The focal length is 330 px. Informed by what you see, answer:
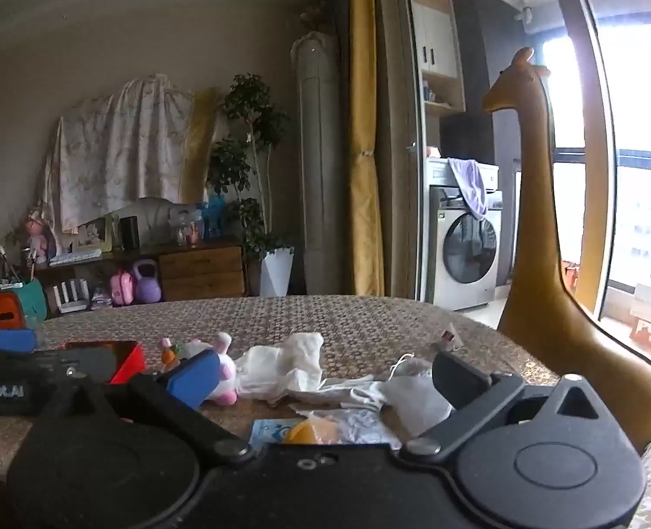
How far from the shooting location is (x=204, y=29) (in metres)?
1.697

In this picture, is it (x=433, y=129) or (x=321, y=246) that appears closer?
(x=321, y=246)

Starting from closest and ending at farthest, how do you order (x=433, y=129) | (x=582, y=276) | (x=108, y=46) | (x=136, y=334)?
(x=136, y=334) → (x=582, y=276) → (x=108, y=46) → (x=433, y=129)

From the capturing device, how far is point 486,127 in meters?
2.005

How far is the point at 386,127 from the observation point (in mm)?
1668

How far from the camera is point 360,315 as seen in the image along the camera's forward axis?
74.3 cm

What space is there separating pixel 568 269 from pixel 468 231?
0.923 m

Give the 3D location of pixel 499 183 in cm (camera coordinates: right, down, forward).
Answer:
(123.5, -58.6, 203.7)

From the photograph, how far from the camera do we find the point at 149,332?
2.164ft

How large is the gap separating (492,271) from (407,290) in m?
0.728

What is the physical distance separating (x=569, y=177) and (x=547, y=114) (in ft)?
6.541

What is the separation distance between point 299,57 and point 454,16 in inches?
57.74

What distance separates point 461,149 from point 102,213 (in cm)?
257.0

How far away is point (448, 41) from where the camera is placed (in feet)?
6.618

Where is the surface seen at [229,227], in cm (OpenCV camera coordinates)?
(-62.7, -24.2, 206.8)

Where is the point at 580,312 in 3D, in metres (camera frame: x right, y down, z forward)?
(0.664, 0.118, 0.652)

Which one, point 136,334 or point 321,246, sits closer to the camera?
point 136,334

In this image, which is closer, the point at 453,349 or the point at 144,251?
the point at 453,349

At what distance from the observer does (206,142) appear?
1.855 m

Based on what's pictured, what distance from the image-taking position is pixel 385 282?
187.6cm

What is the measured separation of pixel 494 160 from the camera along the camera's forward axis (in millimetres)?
1991

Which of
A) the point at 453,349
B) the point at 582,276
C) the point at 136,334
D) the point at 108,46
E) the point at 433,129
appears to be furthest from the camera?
the point at 433,129

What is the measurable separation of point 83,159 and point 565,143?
359.8 cm
